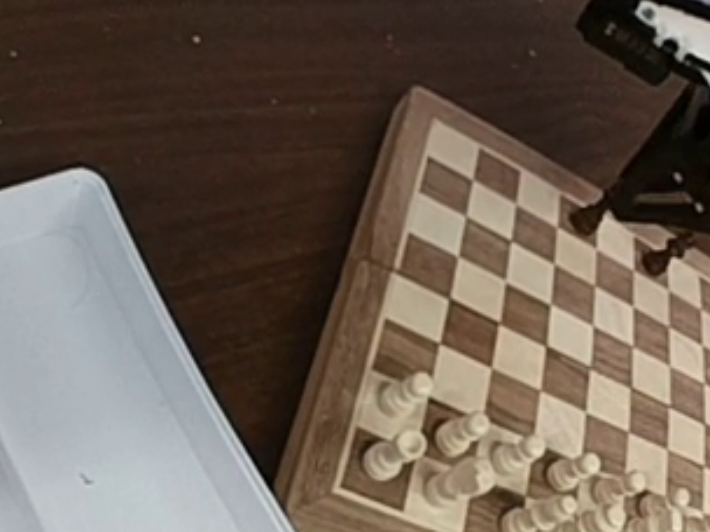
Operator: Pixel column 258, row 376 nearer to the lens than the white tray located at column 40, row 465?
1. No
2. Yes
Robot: 1.
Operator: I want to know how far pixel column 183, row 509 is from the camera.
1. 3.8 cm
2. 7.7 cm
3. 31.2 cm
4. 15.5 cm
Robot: 3.
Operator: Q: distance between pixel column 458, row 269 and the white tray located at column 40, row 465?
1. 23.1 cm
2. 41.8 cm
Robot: 1.
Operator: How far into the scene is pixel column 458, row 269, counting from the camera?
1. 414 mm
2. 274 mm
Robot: 1.
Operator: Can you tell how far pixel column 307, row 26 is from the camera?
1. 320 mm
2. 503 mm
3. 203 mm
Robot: 2.
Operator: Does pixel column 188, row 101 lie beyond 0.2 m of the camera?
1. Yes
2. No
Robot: 1.
